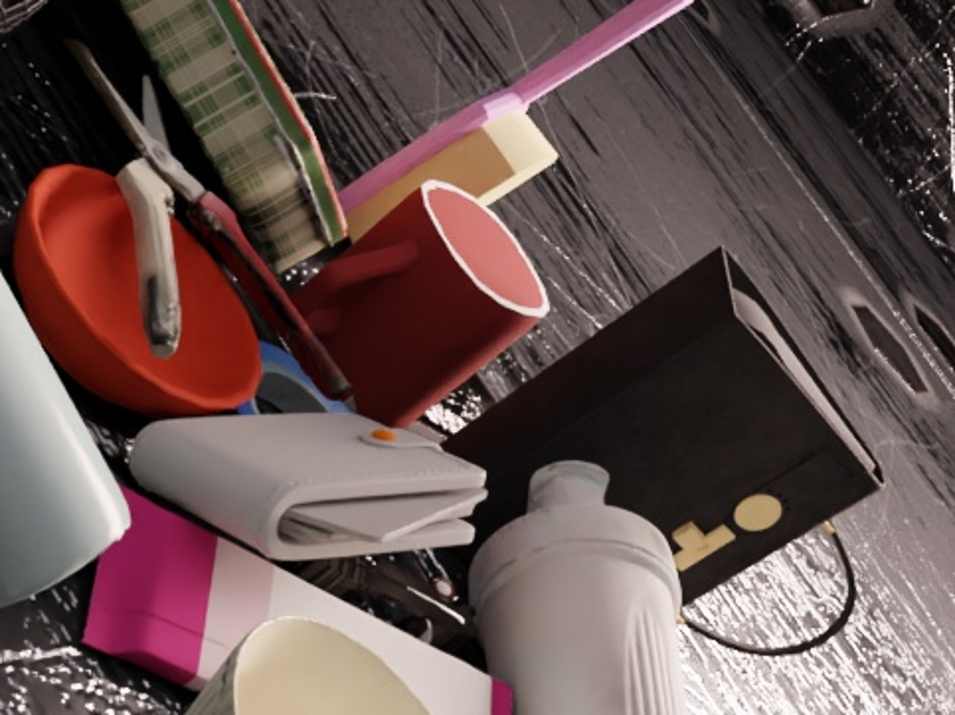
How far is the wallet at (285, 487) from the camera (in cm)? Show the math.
Edge pixels: (134, 480), (486, 480)
Real size ≈ 13.4 cm
Size in the image = 486 - 134 = 352 px
Focal length ≈ 1810 px
Distance from the camera = focal length · real size / size in the image = 1810 · 13.4 / 352 = 68.9 cm
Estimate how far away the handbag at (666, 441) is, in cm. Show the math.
Edge pixels: (587, 337), (807, 652)
Real size ≈ 18.7 cm
Size in the image = √((807 - 587)² + (652 - 337)²) = 384 px
Distance from the camera = focal length · real size / size in the image = 1810 · 18.7 / 384 = 88.1 cm
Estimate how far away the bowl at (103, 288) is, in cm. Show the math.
Edge pixels: (16, 218), (253, 394)
Real size ≈ 12.0 cm
Size in the image = √((253 - 16)² + (394 - 218)²) = 295 px
Distance from the camera = focal length · real size / size in the image = 1810 · 12.0 / 295 = 73.6 cm
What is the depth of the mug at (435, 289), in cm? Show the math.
Edge pixels: (338, 368), (511, 231)
Real size ≈ 10.5 cm
Size in the image = √((511 - 338)² + (368 - 231)²) = 221 px
Distance from the camera = focal length · real size / size in the image = 1810 · 10.5 / 221 = 86.0 cm
